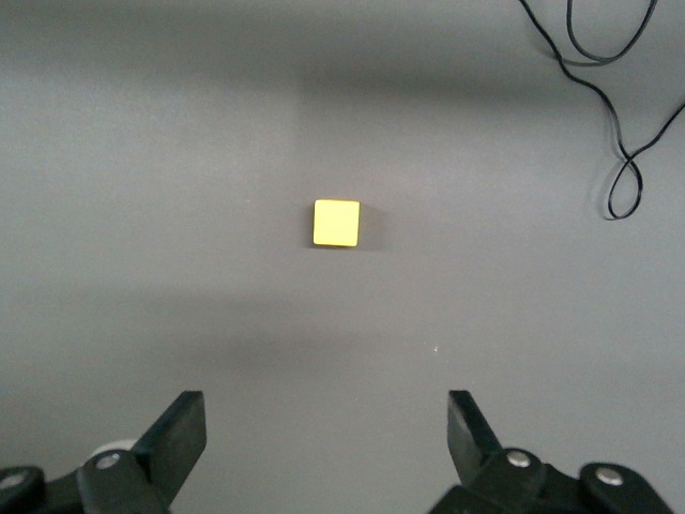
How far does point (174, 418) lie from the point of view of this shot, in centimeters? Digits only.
12.9

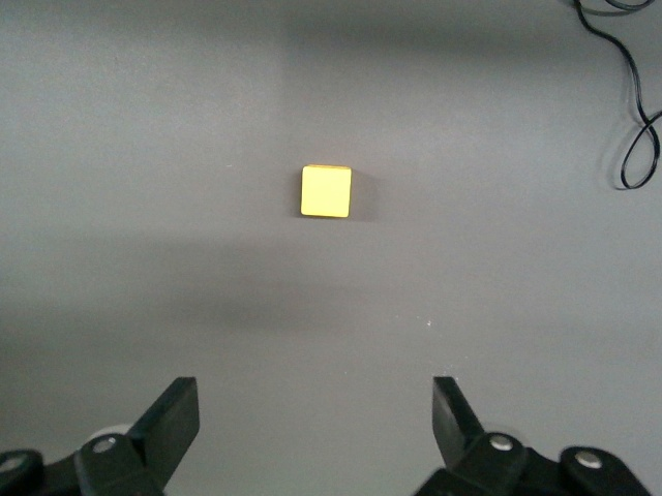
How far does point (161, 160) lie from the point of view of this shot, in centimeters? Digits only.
46.6

